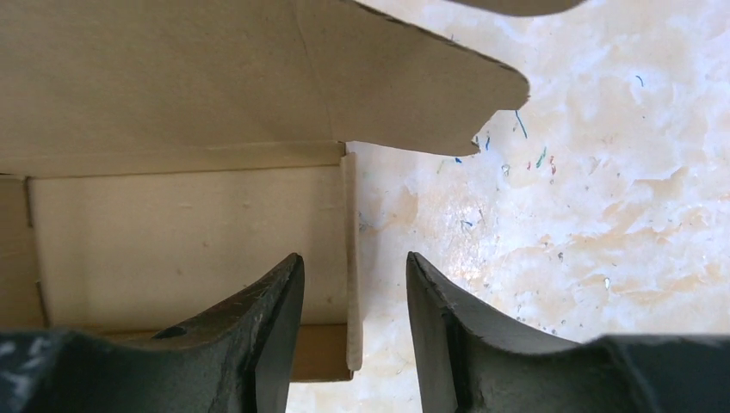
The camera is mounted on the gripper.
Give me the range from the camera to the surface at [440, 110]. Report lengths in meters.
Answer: 0.094 m
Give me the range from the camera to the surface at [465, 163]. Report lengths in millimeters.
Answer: 197 mm
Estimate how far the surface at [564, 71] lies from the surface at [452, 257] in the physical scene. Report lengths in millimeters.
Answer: 113 mm
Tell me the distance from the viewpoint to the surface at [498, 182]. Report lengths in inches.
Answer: 7.8 in
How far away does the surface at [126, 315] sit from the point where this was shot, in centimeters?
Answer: 20.4 cm
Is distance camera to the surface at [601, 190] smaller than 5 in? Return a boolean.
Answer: False
